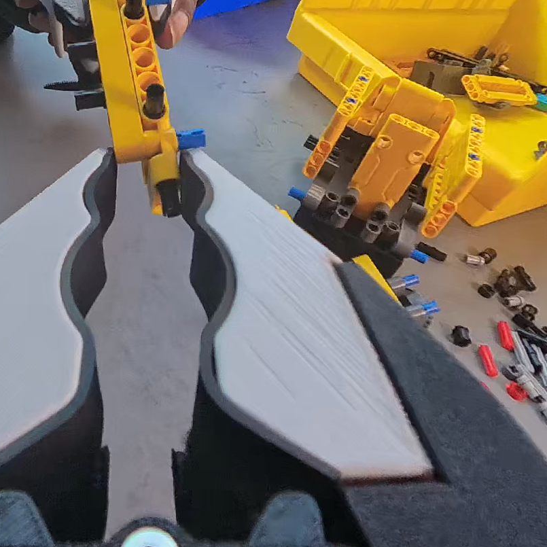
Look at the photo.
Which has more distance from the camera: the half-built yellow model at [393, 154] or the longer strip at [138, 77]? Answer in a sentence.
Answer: The half-built yellow model lies farther out.
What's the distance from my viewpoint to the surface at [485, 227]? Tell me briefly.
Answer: Estimated at 39.0cm.
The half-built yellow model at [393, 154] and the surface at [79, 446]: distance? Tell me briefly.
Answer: 23.1cm or so.
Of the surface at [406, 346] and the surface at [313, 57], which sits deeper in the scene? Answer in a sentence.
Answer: I think the surface at [313, 57].
